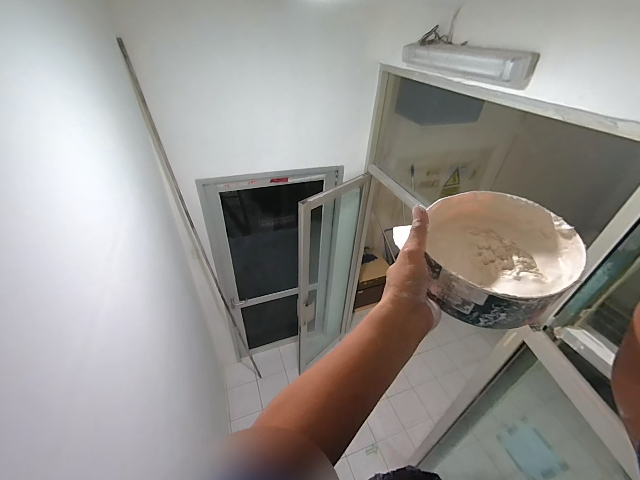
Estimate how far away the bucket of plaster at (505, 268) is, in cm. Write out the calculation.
Endpoints: (425, 259), (586, 259)
Real size ≈ 20.9 cm
Size in pixels = 586 − 425 = 161 px
Focal length ≈ 280 px
Depth = focal length × real size ÷ size in pixels = 280 × 20.9 ÷ 161 = 36.3 cm
